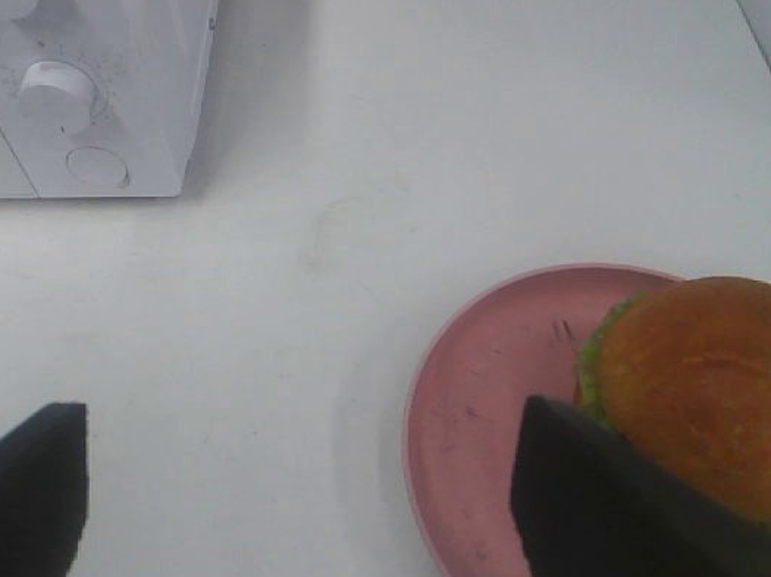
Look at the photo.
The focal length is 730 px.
- the round pink plate at pixel (x=492, y=395) forward offset from the fingertips along the tool axis (cm): 23
- the burger at pixel (x=698, y=380) along-axis distance ahead of gripper (cm): 14
- lateral correction for the round pink plate at pixel (x=492, y=395): right
- lateral gap from the gripper to the burger at pixel (x=698, y=380) (cm; count right as positive): 16
